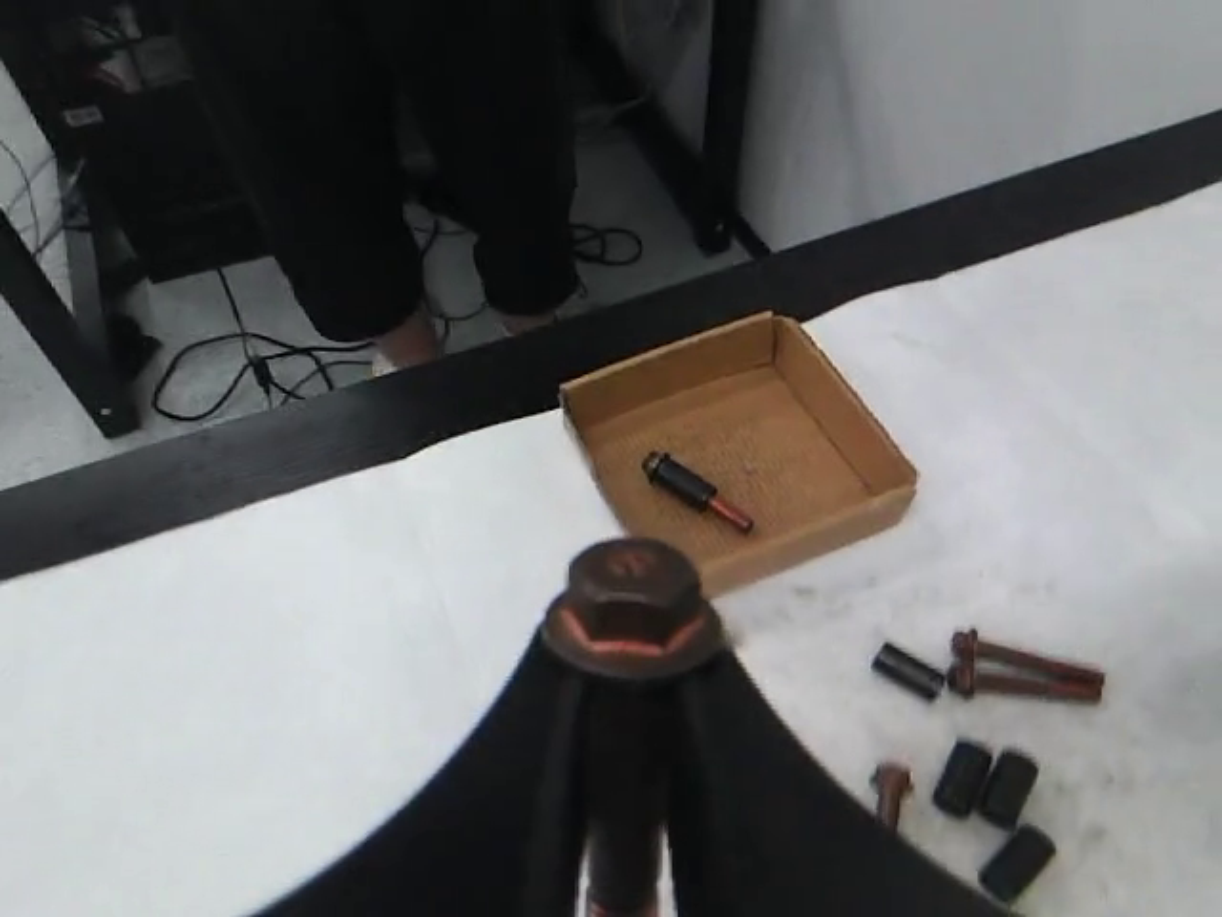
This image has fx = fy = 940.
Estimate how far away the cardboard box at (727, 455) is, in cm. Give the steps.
Real size ~ 16.1 cm
Edge pixels: (610, 502), (862, 403)
Apparent size = sqrt((862 - 610)**2 + (502 - 403)**2) = 271 px
Distance from the camera = focal length * real size / apparent size = 940 * 16.1 / 271 = 55.8 cm
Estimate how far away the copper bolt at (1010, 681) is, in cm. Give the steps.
Real size ~ 7.5 cm
Edge pixels: (947, 679), (1100, 686)
Apparent size = sqrt((1100 - 947)**2 + (686 - 679)**2) = 153 px
Distance from the camera = focal length * real size / apparent size = 940 * 7.5 / 153 = 46.1 cm
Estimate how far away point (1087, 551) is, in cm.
53.6
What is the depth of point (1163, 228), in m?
0.711
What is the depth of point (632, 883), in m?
0.114
